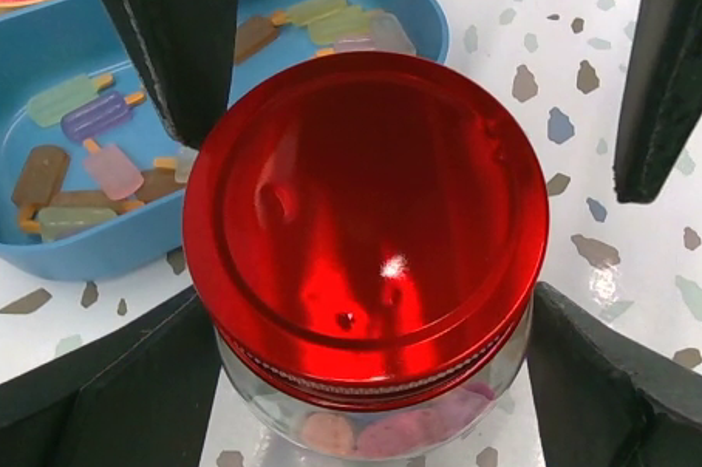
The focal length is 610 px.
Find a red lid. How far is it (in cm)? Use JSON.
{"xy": [368, 201], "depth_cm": 10.1}
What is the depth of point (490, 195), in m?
0.101
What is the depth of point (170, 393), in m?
0.110
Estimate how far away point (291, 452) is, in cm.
20.5
